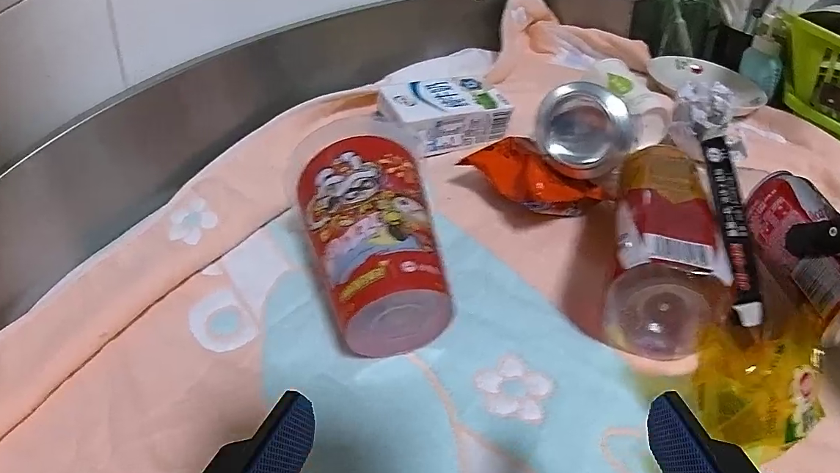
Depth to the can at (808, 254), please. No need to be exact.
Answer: around 0.21 meters
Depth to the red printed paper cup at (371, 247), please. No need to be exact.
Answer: around 0.20 meters
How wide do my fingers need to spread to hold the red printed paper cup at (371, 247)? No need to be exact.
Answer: around 0.06 meters
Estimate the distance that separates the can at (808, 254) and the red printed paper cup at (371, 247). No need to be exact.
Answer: around 0.24 meters
